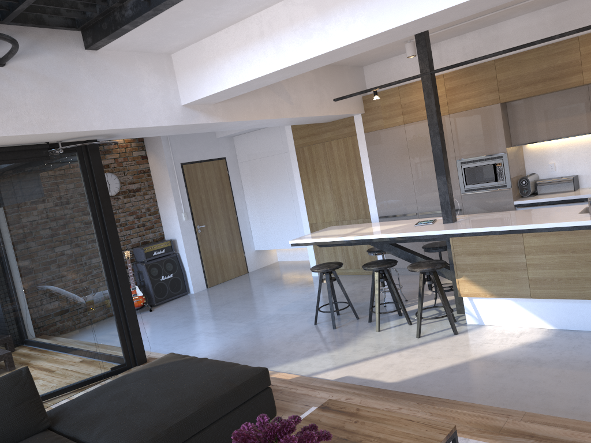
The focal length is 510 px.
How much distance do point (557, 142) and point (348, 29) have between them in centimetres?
379

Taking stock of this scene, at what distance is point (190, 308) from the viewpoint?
24.3 ft

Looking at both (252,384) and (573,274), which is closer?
(252,384)

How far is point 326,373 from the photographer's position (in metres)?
4.19

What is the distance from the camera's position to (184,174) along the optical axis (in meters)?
8.39

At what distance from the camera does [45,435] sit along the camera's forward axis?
267 centimetres

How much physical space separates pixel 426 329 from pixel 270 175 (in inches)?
189

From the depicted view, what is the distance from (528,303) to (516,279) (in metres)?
0.25

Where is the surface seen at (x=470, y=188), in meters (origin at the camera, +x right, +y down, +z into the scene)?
(2.10, -0.49, 6.14)

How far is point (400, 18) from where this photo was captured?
312 centimetres

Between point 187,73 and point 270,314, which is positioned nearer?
point 187,73

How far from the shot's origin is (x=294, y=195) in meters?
8.63

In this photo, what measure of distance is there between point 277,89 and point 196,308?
3.40 metres

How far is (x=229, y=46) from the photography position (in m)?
4.05

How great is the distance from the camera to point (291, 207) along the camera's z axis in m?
8.72

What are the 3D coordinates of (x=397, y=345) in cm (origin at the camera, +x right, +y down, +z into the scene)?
(90, 103, 450)

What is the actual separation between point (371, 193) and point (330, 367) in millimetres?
3270

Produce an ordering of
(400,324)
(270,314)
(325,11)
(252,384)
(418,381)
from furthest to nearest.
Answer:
(270,314), (400,324), (418,381), (325,11), (252,384)

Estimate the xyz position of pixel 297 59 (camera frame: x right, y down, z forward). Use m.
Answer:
(0.01, -1.21, 3.66)

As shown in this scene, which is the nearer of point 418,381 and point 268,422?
point 268,422

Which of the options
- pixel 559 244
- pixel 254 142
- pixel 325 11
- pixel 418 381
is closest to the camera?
pixel 325 11

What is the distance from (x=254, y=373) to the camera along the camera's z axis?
9.92ft

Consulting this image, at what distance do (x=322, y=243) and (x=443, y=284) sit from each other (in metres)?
1.41
